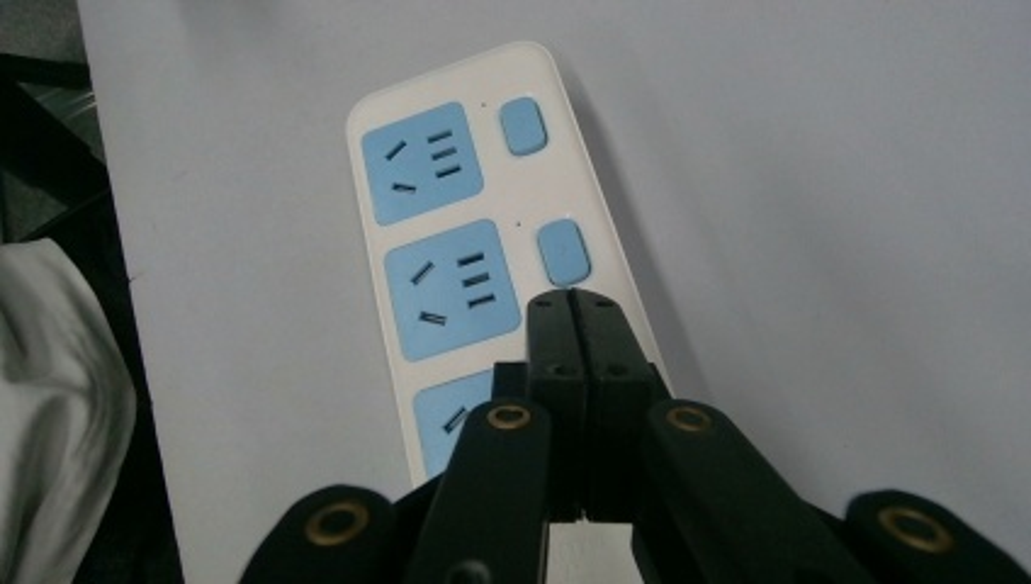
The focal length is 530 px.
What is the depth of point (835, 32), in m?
0.175
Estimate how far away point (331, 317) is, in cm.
18.3
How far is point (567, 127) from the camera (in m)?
0.152
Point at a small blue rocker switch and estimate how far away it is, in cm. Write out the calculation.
Pixel: (562, 251)
Opposite edges: (542, 260), (583, 246)
Apparent size = sqrt((583 - 542)^2 + (260 - 246)^2) = 43 px
Actual size ≈ 1.2 cm
Depth = focal length * actual size / apparent size = 530 * 1.2 / 43 = 14.8 cm
